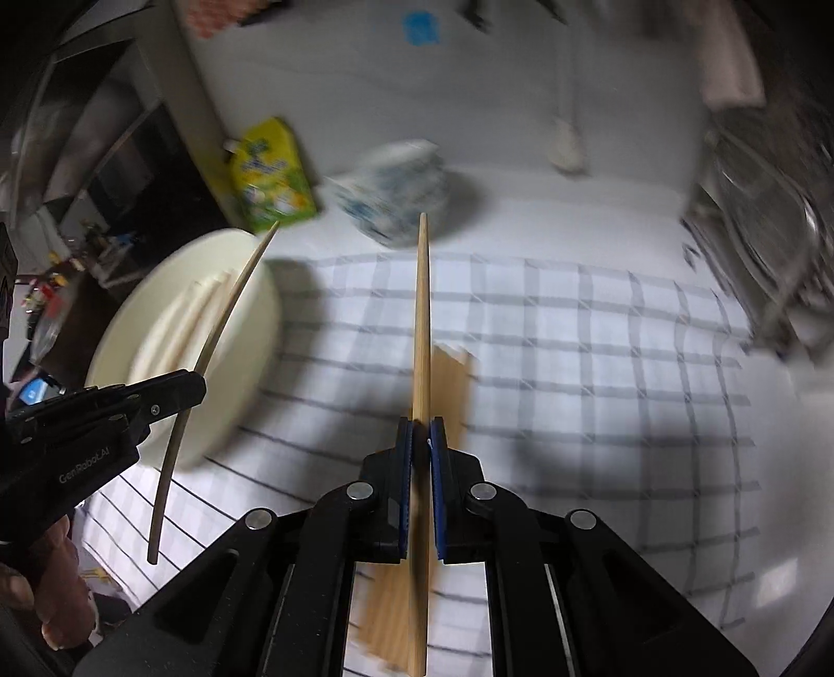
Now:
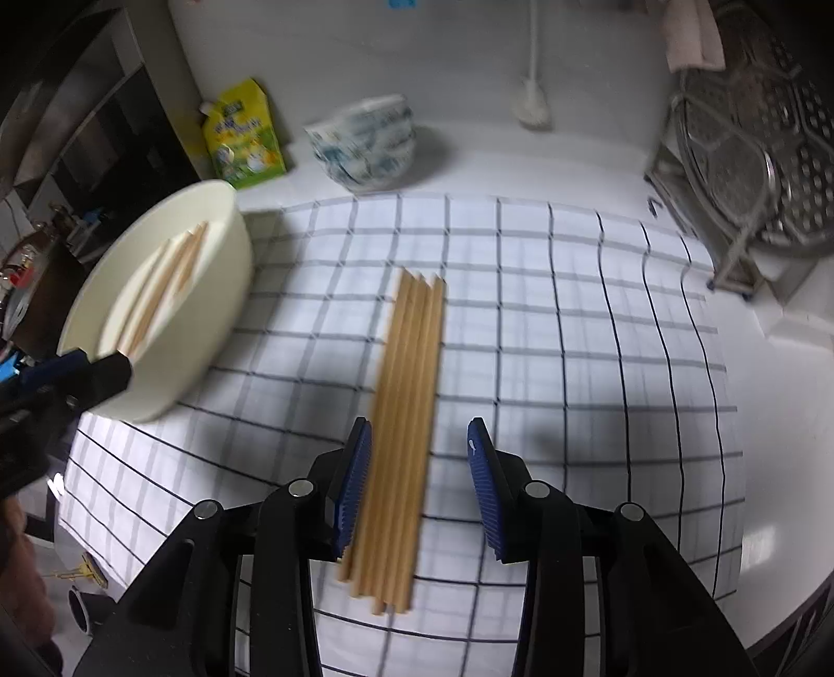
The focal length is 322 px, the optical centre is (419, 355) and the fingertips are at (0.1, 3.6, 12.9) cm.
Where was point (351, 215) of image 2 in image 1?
[377, 276]
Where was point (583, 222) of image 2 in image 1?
[615, 287]
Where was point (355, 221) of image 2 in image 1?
[382, 281]
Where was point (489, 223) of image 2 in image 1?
[517, 289]
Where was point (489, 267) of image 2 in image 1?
[515, 339]
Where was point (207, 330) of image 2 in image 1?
[239, 383]
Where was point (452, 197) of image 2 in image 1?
[480, 259]
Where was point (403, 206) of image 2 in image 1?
[430, 268]
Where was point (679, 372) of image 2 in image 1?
[705, 449]
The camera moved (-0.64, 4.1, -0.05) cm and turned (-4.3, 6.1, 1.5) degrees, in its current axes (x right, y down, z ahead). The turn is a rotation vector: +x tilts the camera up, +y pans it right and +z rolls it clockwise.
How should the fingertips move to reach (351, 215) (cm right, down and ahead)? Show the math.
Same point in image 1: (377, 276)
Lens distortion: too large to triangulate
Depth by eye ≈ 29.6 cm
Right of the camera ≈ -6.8 cm
Down from the camera ≈ -14.0 cm
From the fingertips = (right, down, depth) − fingertips = (-6.8, -14.0, 29.6) − (0.1, 3.6, 12.9) = (-6.9, -17.6, 16.7) cm
Between the fingers? no
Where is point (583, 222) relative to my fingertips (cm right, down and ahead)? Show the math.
Same point in image 1: (615, 287)
Lens distortion: too large to triangulate
Depth by eye ≈ 24.2 cm
Right of the camera ≈ 14.7 cm
Down from the camera ≈ -11.9 cm
From the fingertips = (right, down, depth) − fingertips = (14.7, -11.9, 24.2) − (0.1, 3.6, 12.9) = (14.6, -15.5, 11.3) cm
Between the fingers? no
